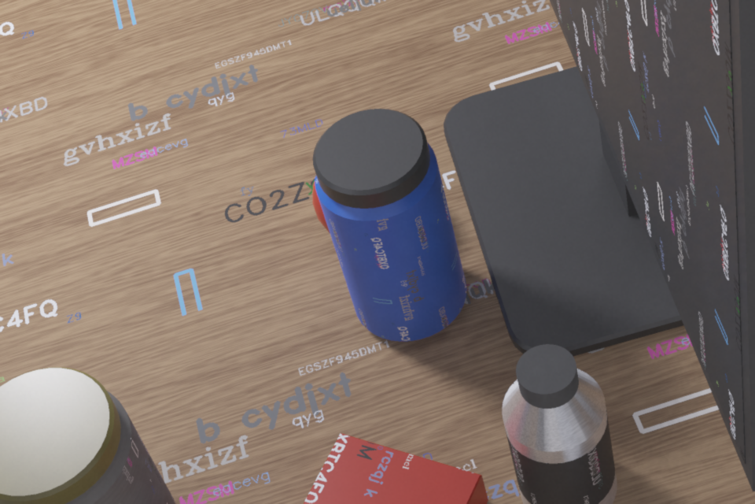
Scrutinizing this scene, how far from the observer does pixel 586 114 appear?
1.068 meters

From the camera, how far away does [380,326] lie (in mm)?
981

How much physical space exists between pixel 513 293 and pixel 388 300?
0.082 m

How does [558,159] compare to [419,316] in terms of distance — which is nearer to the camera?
[419,316]

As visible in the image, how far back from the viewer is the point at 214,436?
97.6 centimetres

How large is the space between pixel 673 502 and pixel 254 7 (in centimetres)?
50.8

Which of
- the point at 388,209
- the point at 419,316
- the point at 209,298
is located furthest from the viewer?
the point at 209,298

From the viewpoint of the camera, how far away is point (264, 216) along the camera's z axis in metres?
1.078

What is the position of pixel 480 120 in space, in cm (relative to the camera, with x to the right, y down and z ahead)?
(6.7, -8.5, 108.2)

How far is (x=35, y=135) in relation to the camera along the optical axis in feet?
3.829

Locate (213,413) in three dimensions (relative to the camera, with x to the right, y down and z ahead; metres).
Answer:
(-0.097, 0.096, 0.986)

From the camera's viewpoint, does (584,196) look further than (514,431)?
Yes

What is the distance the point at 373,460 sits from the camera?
912 millimetres

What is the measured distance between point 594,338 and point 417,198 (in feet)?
0.461

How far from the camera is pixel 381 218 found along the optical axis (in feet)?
2.953

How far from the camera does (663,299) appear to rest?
0.965 meters

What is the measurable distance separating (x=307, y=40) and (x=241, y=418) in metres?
0.317
